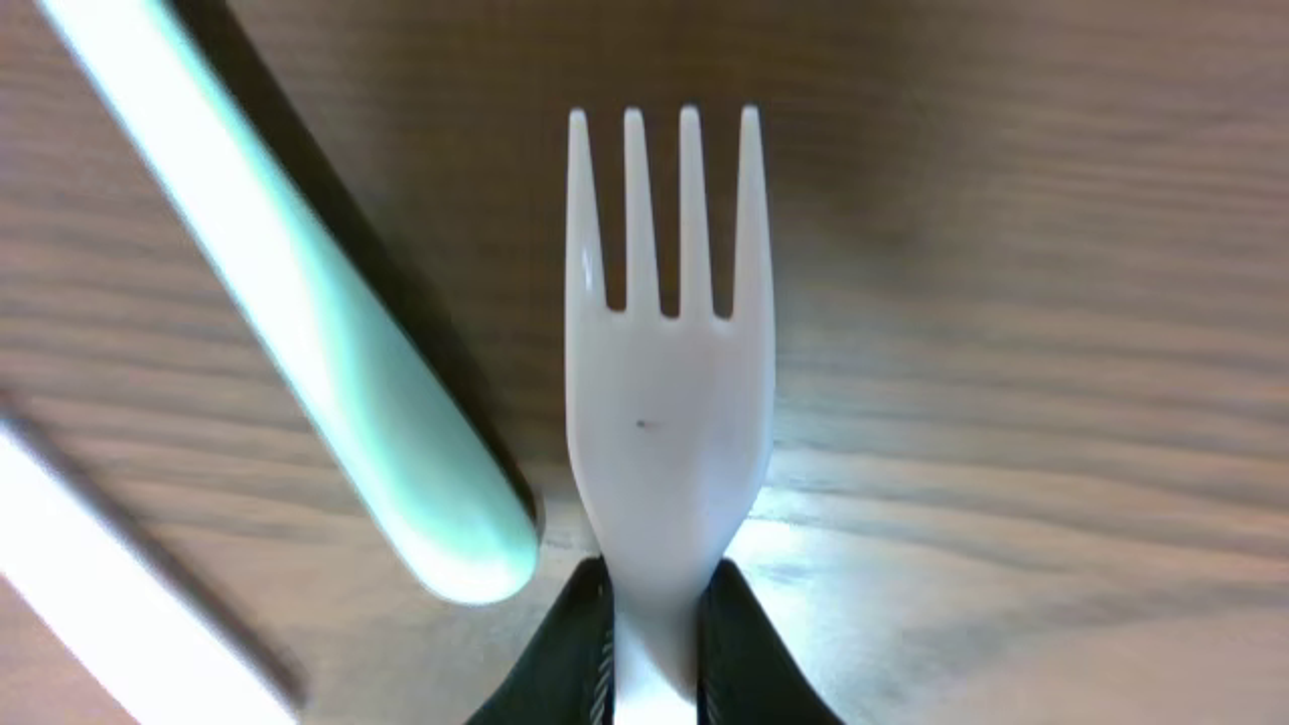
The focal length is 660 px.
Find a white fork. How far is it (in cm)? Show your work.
Pixel: (669, 379)
Edge pixels: (568, 414), (770, 414)
Size in the image = 770 − 568 = 202 px
True size ≈ 3.0 cm
Depth = focal length × true size ÷ size in the image = 660 × 3.0 ÷ 202 = 9.8 cm
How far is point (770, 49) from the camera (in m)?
0.087
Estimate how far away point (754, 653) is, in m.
0.064
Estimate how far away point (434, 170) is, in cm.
9.2
